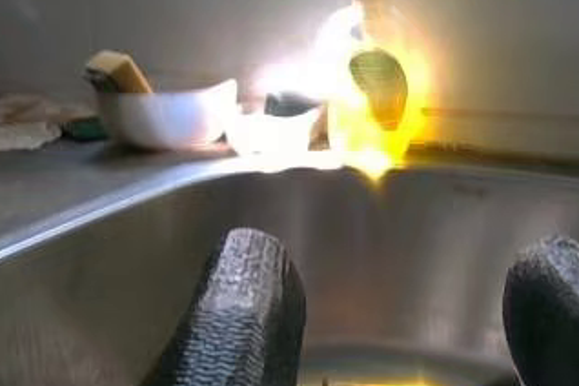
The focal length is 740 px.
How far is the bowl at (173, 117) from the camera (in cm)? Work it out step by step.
True size ~ 12.1 cm
Endpoints: (104, 124), (233, 111)
Size in the image = sqrt((233 - 104)**2 + (124 - 111)**2) = 130 px
Distance from the camera = focal length * true size / size in the image = 740 * 12.1 / 130 = 68.9 cm
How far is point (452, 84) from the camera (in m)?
0.664
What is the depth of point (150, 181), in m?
0.598
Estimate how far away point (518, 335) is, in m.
0.101
